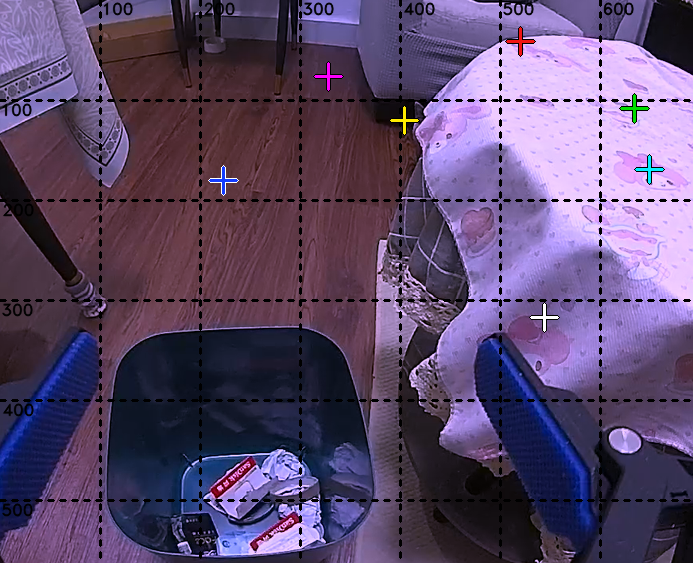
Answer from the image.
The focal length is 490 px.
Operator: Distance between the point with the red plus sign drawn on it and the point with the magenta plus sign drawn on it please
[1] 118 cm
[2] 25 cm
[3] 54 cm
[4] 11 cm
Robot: [1] 118 cm
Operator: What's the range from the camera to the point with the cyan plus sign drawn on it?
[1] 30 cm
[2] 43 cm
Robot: [1] 30 cm
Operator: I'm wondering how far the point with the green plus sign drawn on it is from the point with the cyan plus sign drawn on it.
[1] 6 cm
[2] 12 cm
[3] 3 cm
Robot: [2] 12 cm
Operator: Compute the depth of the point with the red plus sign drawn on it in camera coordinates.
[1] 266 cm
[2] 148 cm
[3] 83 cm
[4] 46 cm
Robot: [4] 46 cm
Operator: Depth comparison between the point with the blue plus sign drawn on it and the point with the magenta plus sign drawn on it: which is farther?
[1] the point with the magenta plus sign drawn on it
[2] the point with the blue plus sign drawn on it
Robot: [1] the point with the magenta plus sign drawn on it
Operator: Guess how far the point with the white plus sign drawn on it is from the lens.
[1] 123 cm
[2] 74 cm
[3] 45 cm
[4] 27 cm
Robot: [4] 27 cm
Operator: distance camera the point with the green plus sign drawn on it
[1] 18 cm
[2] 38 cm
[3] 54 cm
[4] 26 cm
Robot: [2] 38 cm
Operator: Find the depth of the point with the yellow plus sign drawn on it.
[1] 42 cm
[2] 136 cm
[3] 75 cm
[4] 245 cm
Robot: [2] 136 cm
